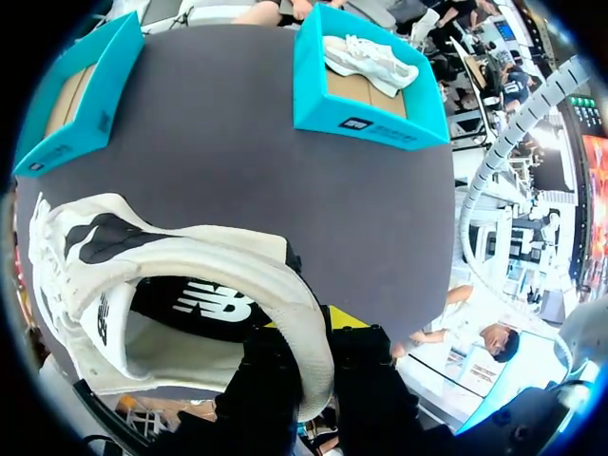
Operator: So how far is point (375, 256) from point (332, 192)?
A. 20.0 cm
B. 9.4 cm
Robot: A
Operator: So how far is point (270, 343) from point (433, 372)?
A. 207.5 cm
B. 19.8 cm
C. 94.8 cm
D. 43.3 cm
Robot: A
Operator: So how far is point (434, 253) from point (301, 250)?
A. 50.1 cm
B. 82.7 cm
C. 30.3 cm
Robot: A
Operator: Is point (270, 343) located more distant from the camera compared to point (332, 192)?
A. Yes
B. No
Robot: B
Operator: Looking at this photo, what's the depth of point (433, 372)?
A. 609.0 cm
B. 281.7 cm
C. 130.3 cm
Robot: C
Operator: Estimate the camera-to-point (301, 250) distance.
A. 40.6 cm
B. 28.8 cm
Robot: A
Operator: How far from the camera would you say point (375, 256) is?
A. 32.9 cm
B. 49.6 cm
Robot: B
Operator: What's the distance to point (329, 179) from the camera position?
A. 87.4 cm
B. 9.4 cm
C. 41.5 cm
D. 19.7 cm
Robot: C
